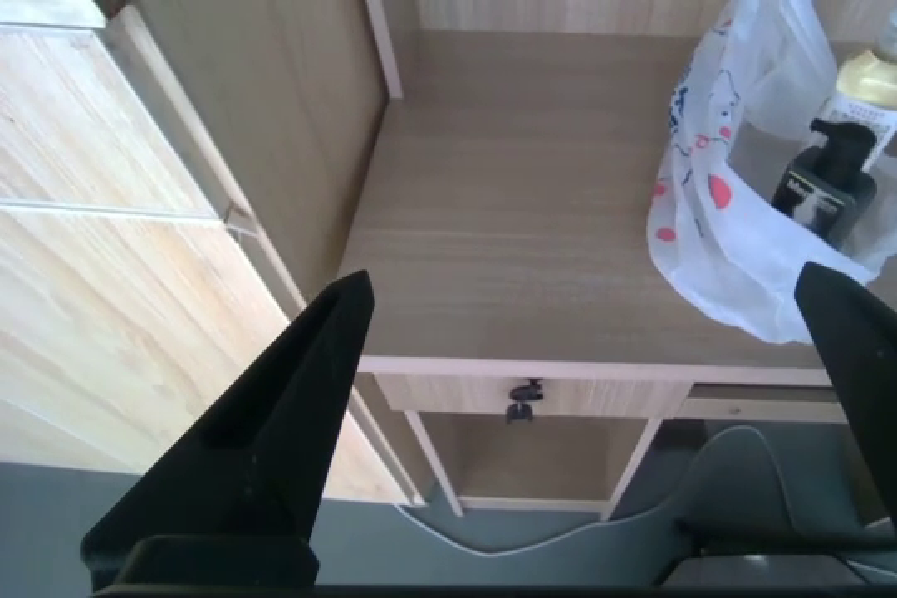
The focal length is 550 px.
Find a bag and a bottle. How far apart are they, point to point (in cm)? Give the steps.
Bag: at (733, 249), depth ≈ 42.6 cm
Bottle: at (824, 193), depth ≈ 41.2 cm
Offset across the image ≈ 7.7 cm
Depth offset = 42.6 − 41.2 = 1.4 cm
Total distance = √(offset across the image² + depth offset²) = √(7.7² + 1.4²) = 7.8 cm
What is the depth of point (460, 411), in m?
0.561
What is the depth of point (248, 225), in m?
0.383
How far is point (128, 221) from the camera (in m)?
0.376
